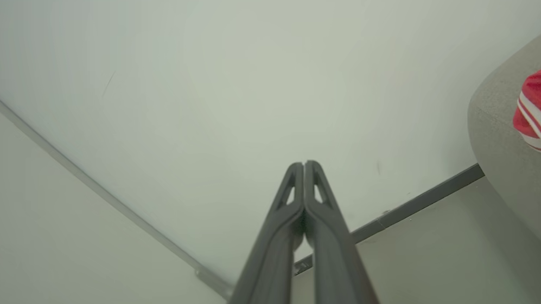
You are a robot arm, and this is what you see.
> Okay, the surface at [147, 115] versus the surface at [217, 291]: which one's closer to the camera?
surface at [147, 115]
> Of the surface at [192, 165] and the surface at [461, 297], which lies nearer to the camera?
surface at [461, 297]
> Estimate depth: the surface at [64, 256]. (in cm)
76.6
